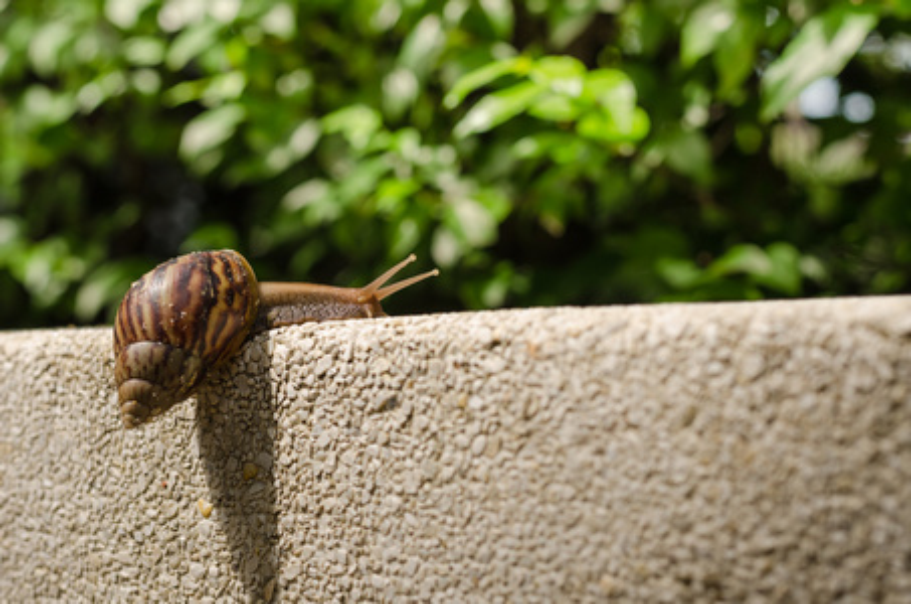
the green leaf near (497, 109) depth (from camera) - 22in.
